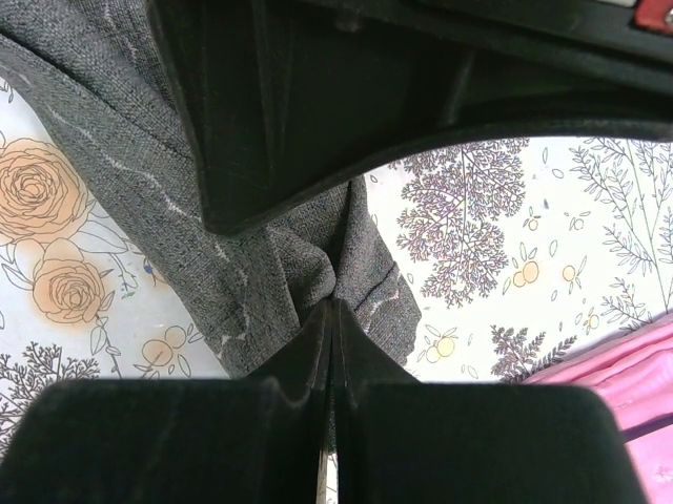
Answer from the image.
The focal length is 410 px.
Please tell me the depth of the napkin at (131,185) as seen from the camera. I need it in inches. about 5.9 inches
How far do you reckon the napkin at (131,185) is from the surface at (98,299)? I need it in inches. about 2.1 inches
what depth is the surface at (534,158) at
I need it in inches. about 8.2 inches
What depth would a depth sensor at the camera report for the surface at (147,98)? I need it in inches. about 5.7 inches
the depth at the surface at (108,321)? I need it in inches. about 6.7 inches
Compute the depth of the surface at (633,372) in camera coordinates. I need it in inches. about 8.3 inches
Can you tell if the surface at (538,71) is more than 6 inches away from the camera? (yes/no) no
